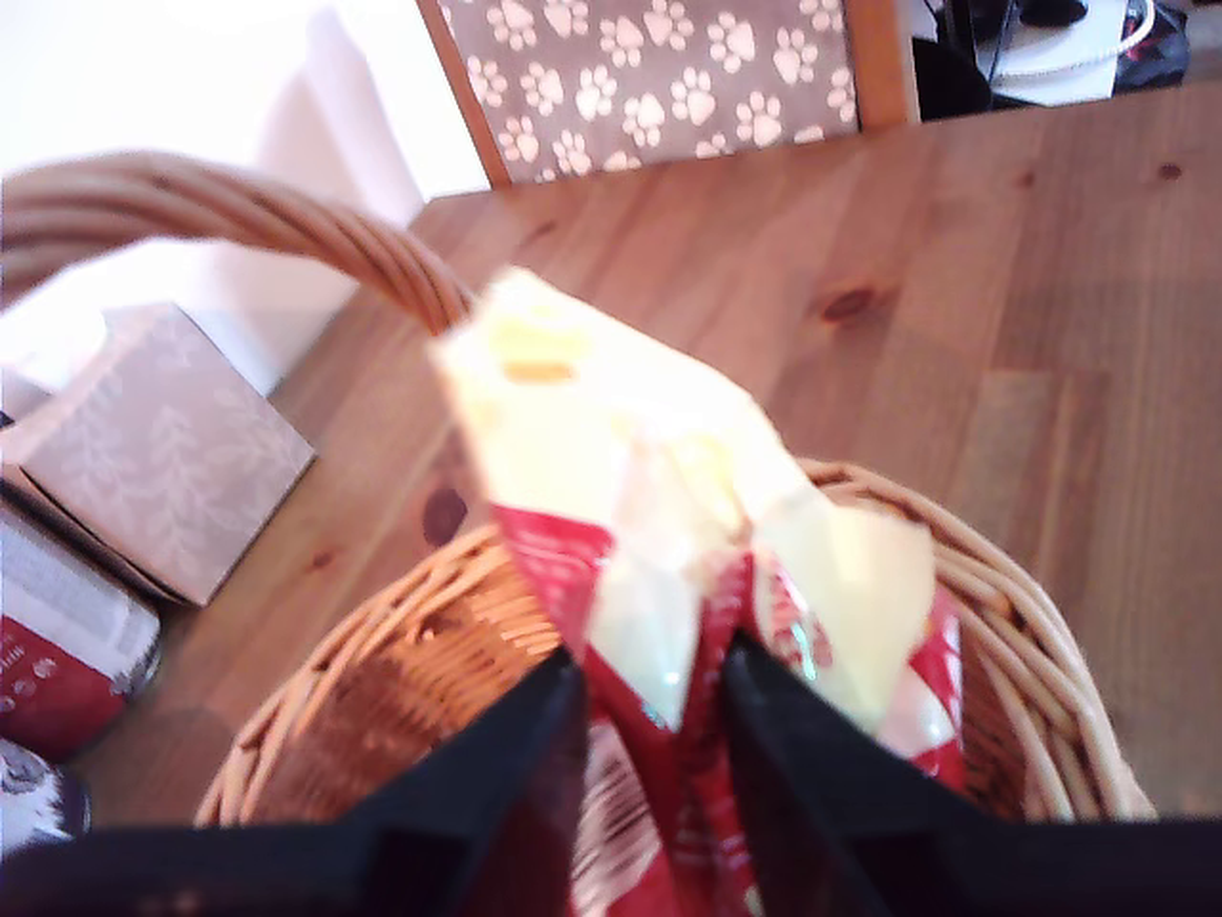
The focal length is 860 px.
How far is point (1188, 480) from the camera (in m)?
0.298
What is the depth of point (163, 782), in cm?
39.3
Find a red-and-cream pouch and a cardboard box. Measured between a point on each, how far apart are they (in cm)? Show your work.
Red-and-cream pouch: at (659, 516), depth ≈ 12.2 cm
Cardboard box: at (159, 459), depth ≈ 43.5 cm
Offset across the image ≈ 23.8 cm
Depth offset = 43.5 − 12.2 = 31.3 cm
Straight-line distance = √(offset across the image² + depth offset²) = √(23.8² + 31.3²) = 39.3 cm
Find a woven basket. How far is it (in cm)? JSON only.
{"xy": [440, 644], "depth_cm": 24.8}
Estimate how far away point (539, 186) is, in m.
0.641
